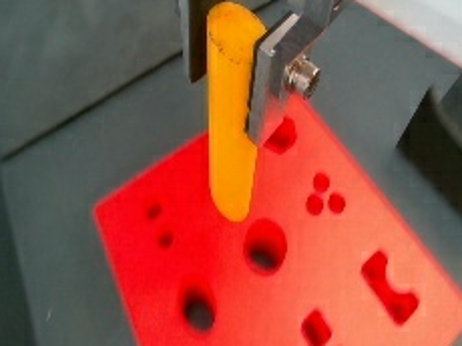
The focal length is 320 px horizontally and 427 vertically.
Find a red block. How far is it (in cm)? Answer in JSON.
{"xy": [324, 300], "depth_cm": 24.9}
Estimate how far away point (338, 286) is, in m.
0.253
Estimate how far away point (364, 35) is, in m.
0.461
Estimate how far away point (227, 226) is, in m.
0.279
